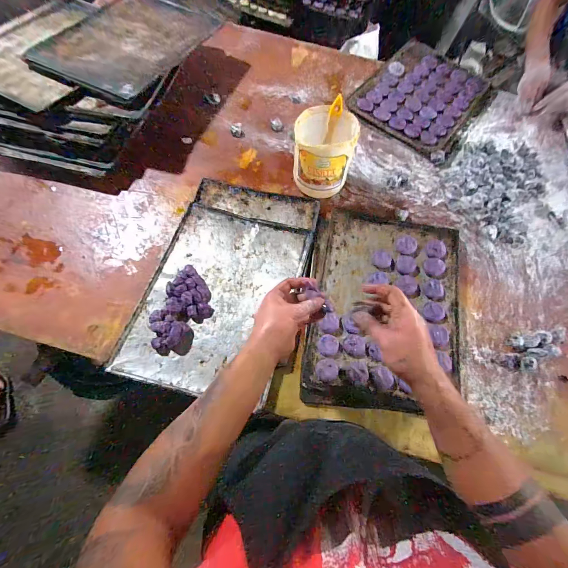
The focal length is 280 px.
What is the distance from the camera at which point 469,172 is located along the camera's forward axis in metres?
0.80

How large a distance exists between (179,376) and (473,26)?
220.4 cm

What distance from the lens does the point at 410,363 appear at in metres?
0.37

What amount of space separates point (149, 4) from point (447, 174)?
39.56 inches

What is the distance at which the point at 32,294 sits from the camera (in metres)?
0.70

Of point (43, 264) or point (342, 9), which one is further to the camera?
point (342, 9)

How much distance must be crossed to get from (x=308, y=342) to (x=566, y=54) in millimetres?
1285

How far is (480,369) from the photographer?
2.005 feet

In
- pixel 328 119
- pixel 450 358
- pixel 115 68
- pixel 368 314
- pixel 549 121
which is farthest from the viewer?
pixel 549 121

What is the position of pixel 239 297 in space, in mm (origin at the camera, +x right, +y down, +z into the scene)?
(-102, 34, 663)

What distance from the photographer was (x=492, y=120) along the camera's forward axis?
0.92 metres

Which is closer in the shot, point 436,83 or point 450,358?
point 450,358

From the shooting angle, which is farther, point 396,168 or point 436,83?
point 436,83

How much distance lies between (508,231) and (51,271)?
117.3 centimetres

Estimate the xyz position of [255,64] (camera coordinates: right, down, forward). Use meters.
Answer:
(-0.092, -0.734, 0.975)

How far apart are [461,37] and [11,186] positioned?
2154 millimetres

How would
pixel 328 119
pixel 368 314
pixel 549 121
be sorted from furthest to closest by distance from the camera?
pixel 549 121 → pixel 328 119 → pixel 368 314

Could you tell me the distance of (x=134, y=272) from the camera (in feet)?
2.25

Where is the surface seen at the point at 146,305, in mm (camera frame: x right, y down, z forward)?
(-301, 50, 639)

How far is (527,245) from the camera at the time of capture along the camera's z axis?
2.375 feet

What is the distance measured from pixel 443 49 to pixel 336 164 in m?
1.63

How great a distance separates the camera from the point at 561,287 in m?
0.70

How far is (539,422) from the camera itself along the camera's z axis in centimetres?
57.8
